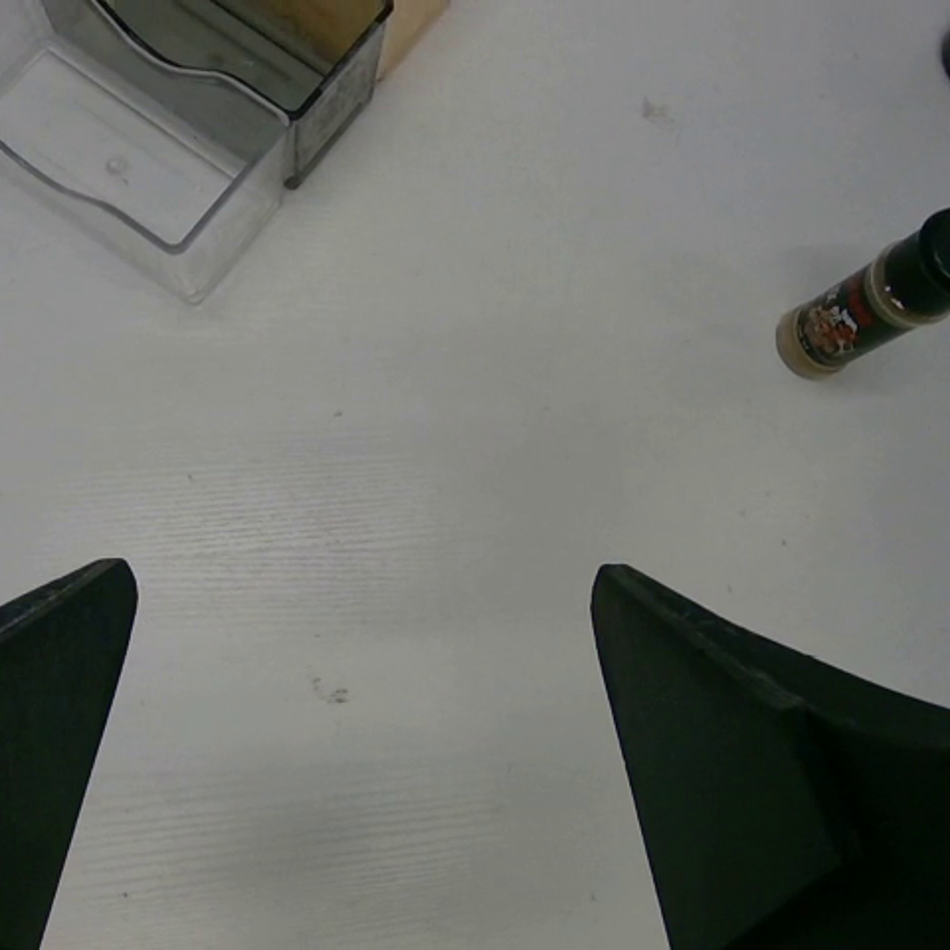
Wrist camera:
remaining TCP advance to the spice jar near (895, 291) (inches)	7.6
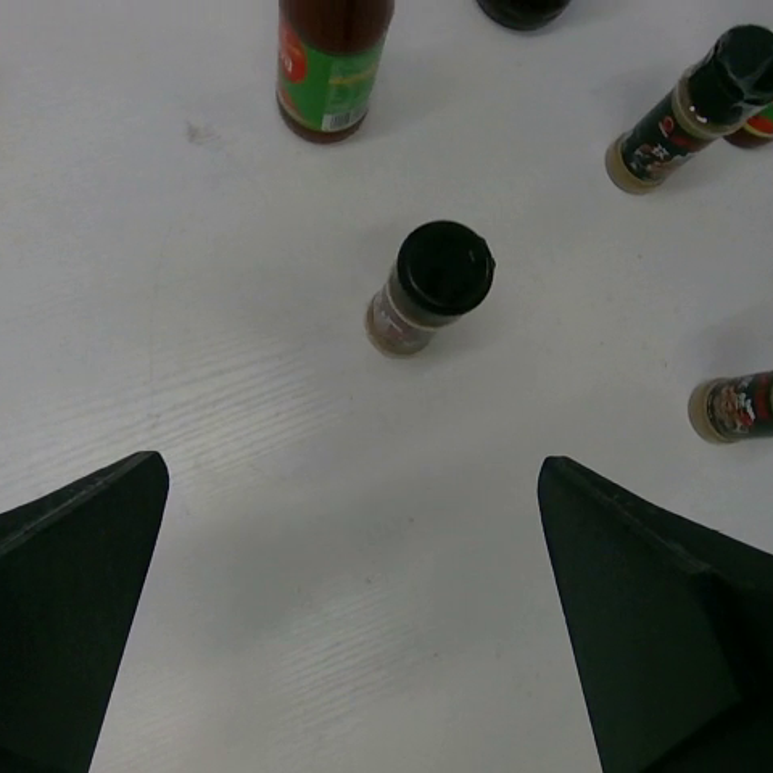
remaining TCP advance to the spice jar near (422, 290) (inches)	4.4
